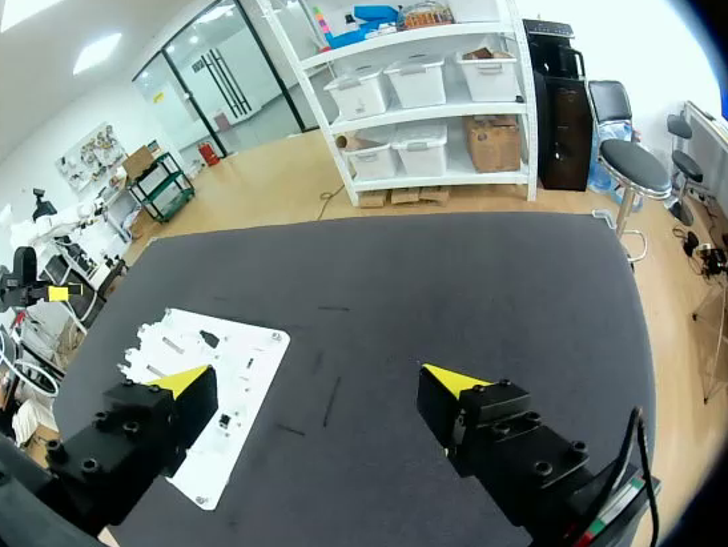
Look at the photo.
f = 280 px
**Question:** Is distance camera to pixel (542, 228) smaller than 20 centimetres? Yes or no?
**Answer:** no

